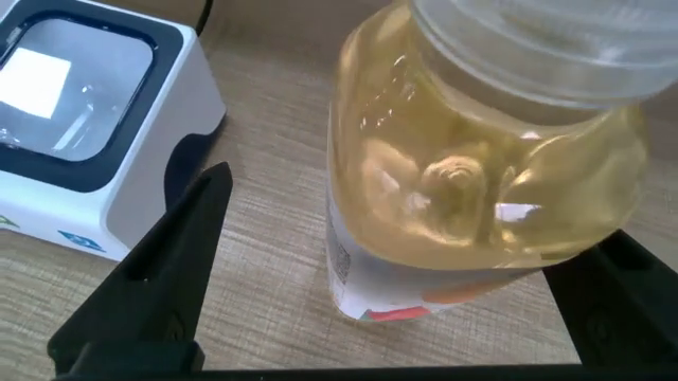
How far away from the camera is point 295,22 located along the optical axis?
269 millimetres

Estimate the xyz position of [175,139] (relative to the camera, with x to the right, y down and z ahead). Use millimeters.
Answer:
(-87, -26, 184)

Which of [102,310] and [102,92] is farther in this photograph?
[102,92]

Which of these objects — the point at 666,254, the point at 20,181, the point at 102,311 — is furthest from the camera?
the point at 666,254

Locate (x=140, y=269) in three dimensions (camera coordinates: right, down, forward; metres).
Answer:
(-0.045, 0.019, 0.078)

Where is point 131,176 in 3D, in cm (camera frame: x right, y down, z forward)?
(-9.4, -0.5, 15.7)

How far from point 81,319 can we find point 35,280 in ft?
0.527

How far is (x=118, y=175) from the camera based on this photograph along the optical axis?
0.151 m

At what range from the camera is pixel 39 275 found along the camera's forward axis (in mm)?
181

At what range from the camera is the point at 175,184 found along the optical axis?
0.193 metres

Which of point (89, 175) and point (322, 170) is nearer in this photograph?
point (89, 175)

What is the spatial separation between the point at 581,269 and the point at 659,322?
0.063 feet

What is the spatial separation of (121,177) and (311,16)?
19.3cm

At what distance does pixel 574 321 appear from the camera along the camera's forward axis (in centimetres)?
8.6

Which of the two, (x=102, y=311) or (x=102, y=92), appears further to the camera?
(x=102, y=92)

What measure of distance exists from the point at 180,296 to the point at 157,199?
0.381 feet

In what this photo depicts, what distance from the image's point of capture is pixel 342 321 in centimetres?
18.6

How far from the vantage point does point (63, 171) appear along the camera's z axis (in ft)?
0.487

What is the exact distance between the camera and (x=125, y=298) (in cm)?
7.0

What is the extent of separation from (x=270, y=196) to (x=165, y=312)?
0.469 feet

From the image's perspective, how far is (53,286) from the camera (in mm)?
179

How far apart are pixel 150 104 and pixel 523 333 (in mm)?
227

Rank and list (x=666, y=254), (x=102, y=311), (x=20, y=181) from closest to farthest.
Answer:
(x=102, y=311), (x=20, y=181), (x=666, y=254)
